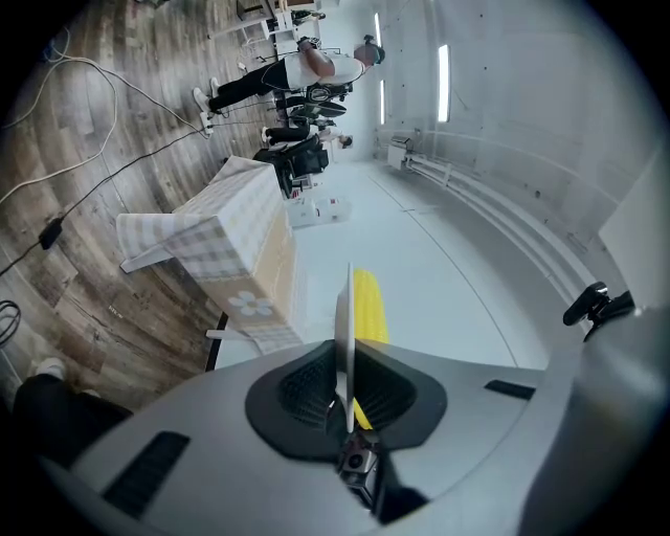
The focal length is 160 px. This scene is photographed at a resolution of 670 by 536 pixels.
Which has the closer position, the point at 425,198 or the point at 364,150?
the point at 425,198

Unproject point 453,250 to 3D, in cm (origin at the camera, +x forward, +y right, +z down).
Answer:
(145.0, 124.9, -12.1)

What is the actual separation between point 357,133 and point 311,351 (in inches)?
229.23

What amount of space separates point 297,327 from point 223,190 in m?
0.736

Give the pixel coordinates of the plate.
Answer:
(342, 313)

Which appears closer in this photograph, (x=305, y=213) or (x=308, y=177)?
(x=305, y=213)

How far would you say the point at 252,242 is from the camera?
476 millimetres

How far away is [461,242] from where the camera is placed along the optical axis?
5.038 ft

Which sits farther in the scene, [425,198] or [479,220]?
[425,198]

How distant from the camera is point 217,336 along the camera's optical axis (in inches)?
36.23

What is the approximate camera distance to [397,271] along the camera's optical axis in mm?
1323

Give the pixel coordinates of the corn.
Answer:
(370,307)

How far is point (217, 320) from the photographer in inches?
41.17

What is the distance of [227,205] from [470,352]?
1.435 m

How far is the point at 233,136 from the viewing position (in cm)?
141.8

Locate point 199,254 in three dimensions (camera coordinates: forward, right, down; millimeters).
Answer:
(386, -409, -21)

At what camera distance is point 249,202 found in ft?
1.544

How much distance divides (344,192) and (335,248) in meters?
1.634

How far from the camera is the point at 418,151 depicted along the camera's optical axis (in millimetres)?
2860
